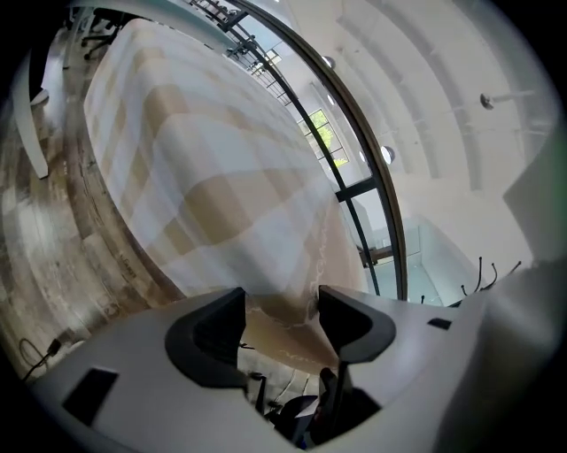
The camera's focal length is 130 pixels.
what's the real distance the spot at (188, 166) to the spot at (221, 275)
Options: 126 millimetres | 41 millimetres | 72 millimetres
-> 72 millimetres
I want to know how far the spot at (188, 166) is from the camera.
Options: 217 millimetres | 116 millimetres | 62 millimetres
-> 62 millimetres
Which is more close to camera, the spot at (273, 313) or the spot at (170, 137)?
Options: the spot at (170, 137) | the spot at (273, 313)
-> the spot at (170, 137)
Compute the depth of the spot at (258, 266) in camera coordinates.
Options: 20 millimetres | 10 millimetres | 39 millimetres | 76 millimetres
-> 76 millimetres
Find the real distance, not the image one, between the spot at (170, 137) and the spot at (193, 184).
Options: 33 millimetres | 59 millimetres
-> 33 millimetres
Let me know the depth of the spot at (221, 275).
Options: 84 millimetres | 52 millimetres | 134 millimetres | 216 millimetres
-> 84 millimetres
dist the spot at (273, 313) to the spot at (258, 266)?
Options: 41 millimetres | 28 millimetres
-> 41 millimetres
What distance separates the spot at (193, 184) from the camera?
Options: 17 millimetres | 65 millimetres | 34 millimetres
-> 65 millimetres
